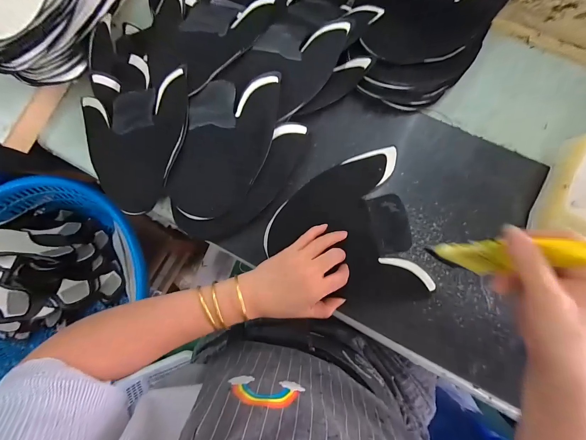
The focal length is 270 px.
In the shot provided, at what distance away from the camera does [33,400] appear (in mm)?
205

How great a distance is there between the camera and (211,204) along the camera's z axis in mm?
369

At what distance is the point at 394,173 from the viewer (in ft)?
1.203

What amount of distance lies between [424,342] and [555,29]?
0.496 metres

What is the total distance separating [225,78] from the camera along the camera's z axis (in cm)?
38.0

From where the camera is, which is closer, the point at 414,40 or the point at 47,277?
the point at 414,40

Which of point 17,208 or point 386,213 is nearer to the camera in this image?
point 386,213

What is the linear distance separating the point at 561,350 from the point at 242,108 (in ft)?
1.360

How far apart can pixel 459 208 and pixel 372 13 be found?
310 millimetres

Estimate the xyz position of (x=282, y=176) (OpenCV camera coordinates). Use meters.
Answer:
(-0.014, -0.061, 0.369)

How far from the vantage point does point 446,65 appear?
397 mm

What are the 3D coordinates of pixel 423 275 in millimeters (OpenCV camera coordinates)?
(168, 71, 342)

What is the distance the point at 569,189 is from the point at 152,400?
49.3 cm

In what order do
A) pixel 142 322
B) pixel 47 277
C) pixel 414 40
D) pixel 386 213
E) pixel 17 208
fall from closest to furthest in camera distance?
pixel 142 322 < pixel 386 213 < pixel 414 40 < pixel 47 277 < pixel 17 208

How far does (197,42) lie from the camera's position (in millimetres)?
412

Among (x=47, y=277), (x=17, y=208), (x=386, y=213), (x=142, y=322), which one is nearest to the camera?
(x=142, y=322)

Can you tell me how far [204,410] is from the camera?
20.8 cm

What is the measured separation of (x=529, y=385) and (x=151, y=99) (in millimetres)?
573

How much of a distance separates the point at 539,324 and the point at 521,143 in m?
0.291

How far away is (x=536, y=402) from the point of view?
0.239m

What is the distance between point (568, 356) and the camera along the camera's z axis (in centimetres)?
21.2

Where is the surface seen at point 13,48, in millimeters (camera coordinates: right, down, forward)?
(-373, -230, 356)
